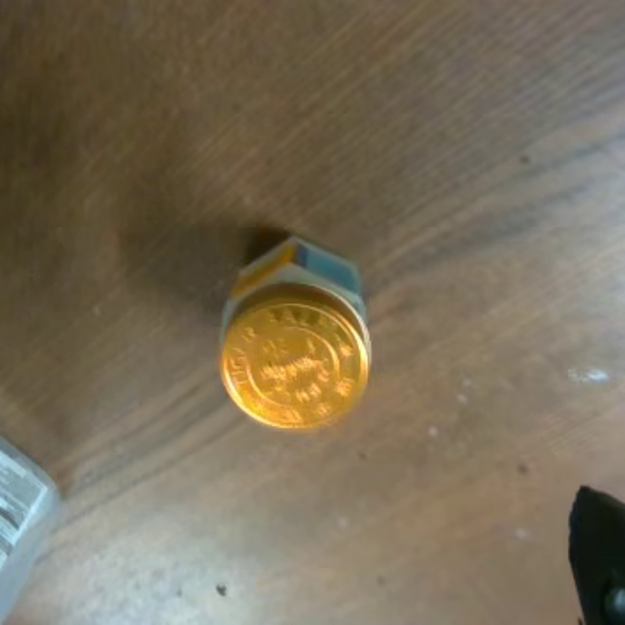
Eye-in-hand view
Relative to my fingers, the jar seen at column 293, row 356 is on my right.
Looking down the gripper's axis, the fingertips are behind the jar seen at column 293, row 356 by 5.9 cm.
